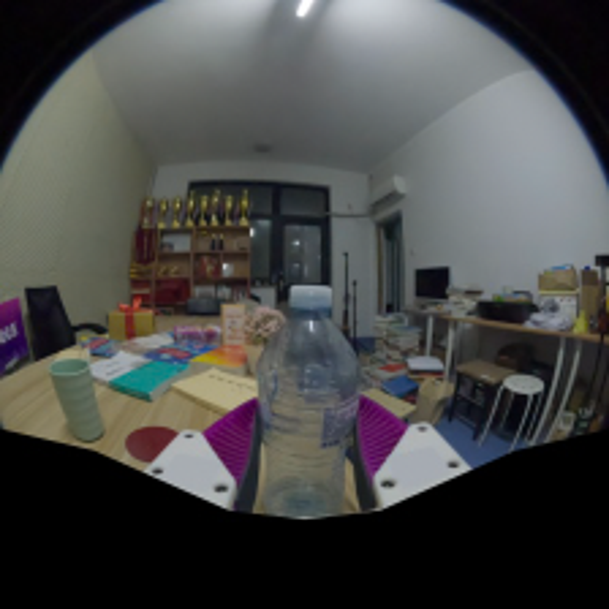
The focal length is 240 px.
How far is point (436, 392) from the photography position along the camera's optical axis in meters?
1.389

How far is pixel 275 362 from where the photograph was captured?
10.6 centimetres

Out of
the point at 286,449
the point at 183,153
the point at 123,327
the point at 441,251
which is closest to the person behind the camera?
the point at 286,449

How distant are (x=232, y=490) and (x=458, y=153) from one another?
288.2 cm

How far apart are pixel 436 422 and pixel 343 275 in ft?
9.534

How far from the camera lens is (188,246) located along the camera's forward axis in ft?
10.373

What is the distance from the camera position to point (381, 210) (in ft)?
11.896

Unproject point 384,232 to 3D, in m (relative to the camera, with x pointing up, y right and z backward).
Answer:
(1.245, 1.385, -3.901)

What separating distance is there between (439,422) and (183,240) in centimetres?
378.7

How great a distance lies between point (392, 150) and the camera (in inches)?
117.02

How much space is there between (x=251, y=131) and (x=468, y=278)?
3181mm

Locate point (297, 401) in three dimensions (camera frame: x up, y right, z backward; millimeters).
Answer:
(-43, -4, -98)

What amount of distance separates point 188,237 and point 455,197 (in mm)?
3546

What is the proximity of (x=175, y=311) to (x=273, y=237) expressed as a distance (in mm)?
1862

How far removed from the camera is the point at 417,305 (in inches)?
109.20

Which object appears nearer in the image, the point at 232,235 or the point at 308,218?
the point at 232,235

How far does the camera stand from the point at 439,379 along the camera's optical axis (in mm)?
1665

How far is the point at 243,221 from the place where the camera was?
128.00 inches

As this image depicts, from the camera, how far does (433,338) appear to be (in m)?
2.576

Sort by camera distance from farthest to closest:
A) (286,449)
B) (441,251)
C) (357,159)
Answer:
(357,159), (441,251), (286,449)

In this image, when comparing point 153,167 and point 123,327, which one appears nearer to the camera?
point 123,327

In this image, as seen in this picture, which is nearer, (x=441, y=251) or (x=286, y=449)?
(x=286, y=449)

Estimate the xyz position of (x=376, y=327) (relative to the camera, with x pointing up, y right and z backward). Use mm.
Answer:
(-260, 750, -2446)
